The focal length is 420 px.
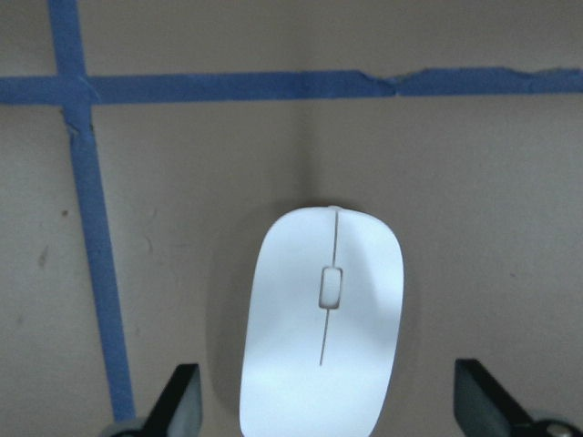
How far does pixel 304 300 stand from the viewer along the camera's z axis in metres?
0.159

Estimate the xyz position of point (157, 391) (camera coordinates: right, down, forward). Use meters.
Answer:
(-0.060, 0.076, 0.186)

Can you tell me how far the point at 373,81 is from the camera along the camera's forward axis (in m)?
0.153

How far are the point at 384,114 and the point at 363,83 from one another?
1.4cm

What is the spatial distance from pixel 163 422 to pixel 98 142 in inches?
3.93

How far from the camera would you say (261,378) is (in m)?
0.167

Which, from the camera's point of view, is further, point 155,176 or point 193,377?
point 155,176

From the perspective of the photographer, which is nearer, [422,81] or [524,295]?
[422,81]

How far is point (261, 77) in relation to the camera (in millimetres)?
151

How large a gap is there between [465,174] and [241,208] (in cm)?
8.8

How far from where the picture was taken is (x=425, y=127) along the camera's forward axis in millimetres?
158

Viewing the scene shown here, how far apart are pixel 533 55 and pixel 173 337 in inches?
6.99

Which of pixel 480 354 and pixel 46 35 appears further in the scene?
pixel 480 354

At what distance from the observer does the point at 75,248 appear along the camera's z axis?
0.166 metres

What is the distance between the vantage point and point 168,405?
4.63 inches

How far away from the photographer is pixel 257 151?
0.158 m

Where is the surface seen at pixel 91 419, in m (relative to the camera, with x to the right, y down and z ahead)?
(-0.090, 0.090, 0.189)

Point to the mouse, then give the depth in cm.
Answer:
(323, 319), 16.1 cm
